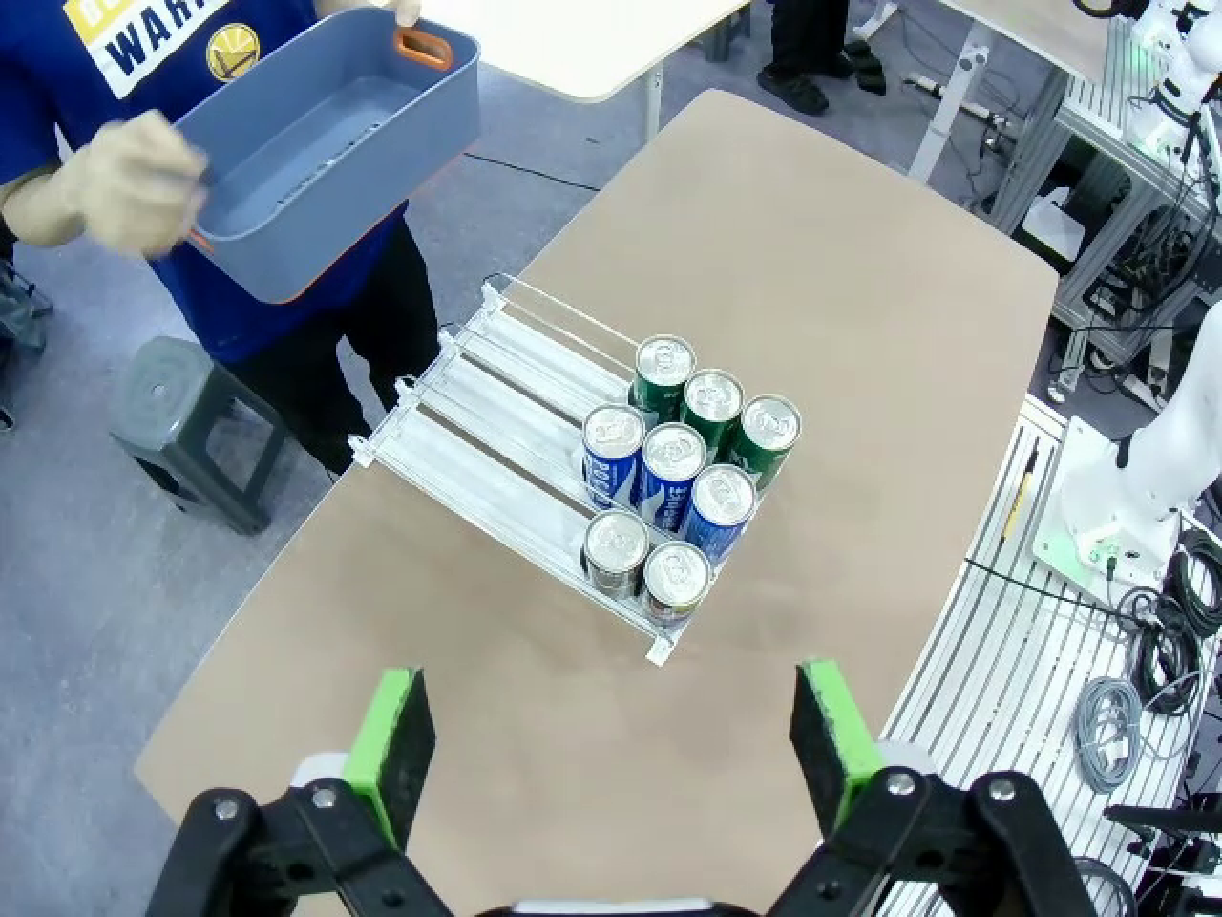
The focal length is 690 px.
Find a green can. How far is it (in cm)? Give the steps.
Position in the image: (711, 409)
Endpoints: (684, 401), (734, 426)
Apparent size = sqrt((734 - 684)^2 + (426 - 401)^2) = 56 px
True size ≈ 4.6 cm
Distance from the camera = focal length * true size / apparent size = 690 * 4.6 / 56 = 56.7 cm
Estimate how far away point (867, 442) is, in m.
0.71
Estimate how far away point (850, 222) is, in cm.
83.3
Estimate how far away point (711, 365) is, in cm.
74.3
